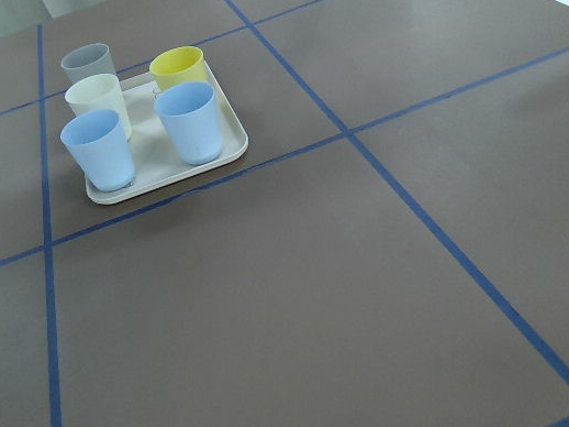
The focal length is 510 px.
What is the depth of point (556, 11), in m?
0.734
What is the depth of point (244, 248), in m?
0.543
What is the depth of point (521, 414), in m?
0.368
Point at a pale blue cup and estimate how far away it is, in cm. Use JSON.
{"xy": [92, 137], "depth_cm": 65.4}
